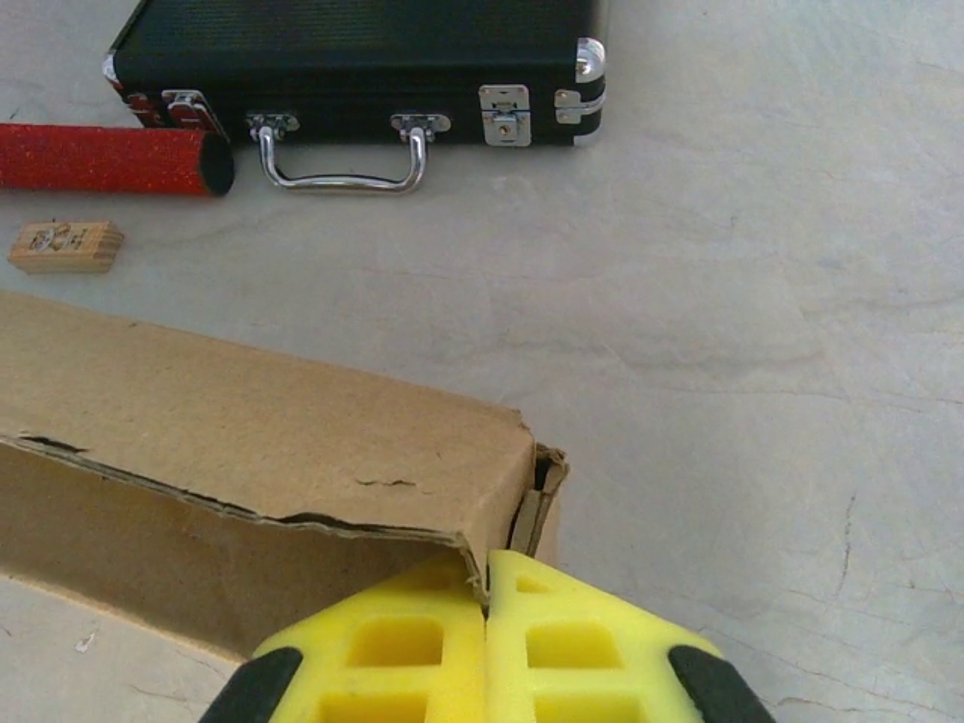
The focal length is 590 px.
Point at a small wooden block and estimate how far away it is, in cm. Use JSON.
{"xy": [57, 247], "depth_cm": 35.3}
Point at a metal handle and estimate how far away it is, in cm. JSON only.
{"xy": [416, 128], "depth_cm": 33.7}
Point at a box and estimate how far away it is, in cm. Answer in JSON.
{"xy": [202, 488], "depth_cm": 8.0}
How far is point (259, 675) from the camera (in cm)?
6.0
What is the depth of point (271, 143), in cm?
35.6
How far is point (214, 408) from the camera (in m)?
0.100
